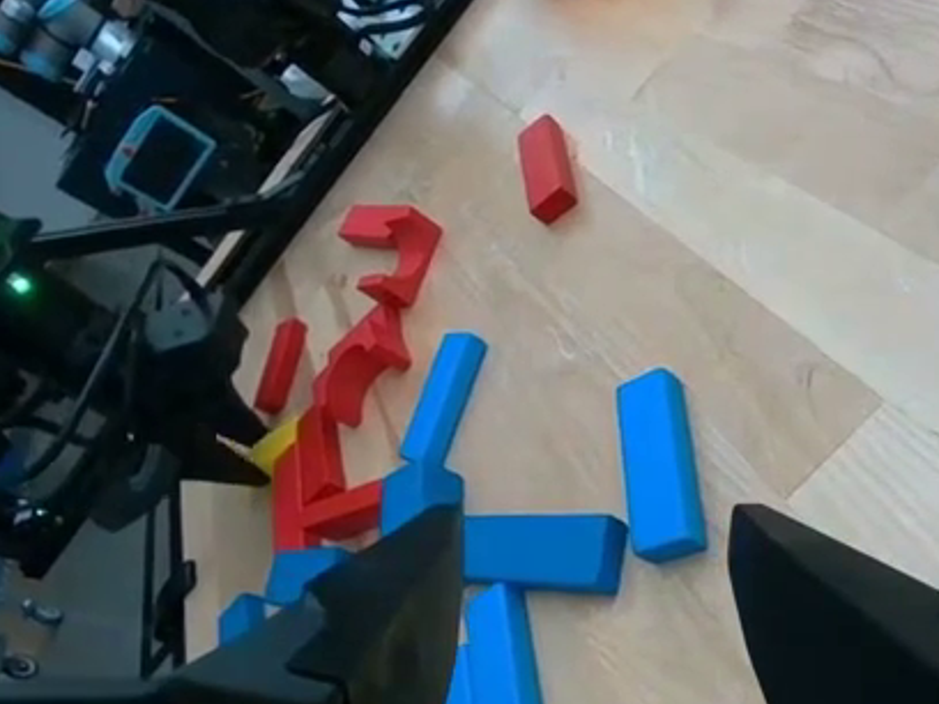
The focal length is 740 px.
For the yellow block at (277, 442) to be kept by the crop, which half of the frame should be trimmed off, left or right?
right

A list of the two items meant to run from right to left was accidentally written left to right. Which item heads that mistaken list, the long red block at (341, 514) or the blue block at (659, 468)?
the long red block

If a printed copy of the photo were rotated by 180 degrees once, where would the yellow block at (277, 442) be, left or right?
right

A vertical partition drawn in the image halfway between the long red block at (341, 514) and the blue block at (659, 468) splits the picture in two. Which part holds the long red block at (341, 514): right or left?
left

